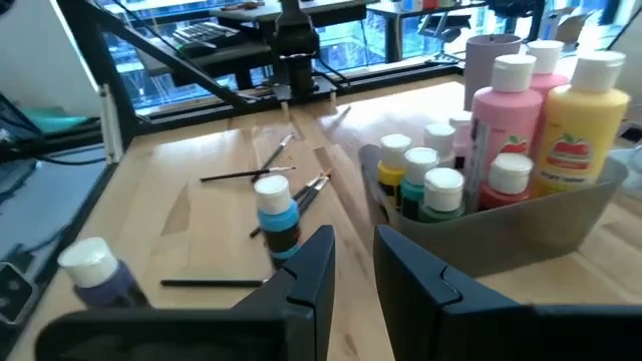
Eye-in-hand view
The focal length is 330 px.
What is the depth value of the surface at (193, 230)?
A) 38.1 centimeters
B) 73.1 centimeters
A)
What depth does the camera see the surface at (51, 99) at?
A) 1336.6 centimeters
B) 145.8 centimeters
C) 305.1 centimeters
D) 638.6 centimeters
C)
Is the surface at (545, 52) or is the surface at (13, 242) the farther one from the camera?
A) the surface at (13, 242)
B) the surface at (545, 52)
A)
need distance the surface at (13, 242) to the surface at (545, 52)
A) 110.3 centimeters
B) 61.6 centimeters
B)
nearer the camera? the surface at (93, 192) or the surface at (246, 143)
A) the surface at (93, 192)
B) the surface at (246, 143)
A)
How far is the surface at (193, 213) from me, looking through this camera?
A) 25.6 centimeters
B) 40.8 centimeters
B)
